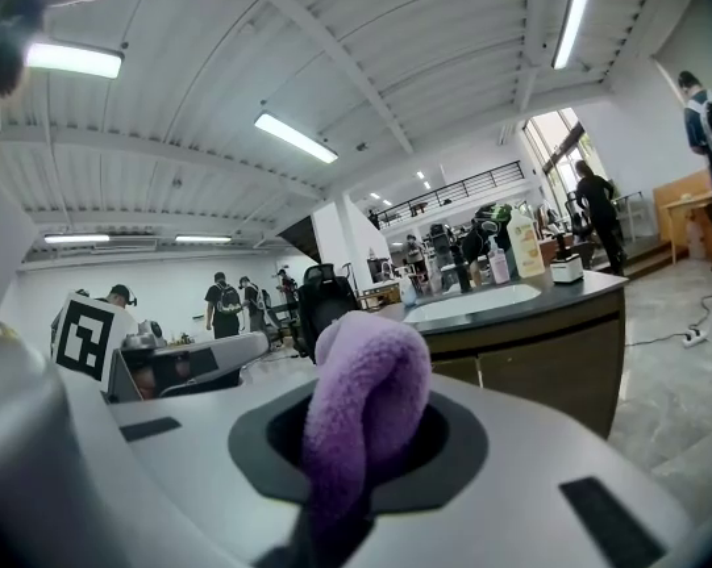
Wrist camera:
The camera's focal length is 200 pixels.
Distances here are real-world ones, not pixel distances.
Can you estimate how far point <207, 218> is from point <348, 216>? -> Approximately 2.81 m
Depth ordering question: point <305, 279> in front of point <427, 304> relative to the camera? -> Nope
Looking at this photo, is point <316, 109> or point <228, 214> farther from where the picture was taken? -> Point <228, 214>
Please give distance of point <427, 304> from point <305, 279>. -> Approximately 1.12 m
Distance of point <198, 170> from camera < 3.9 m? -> Yep
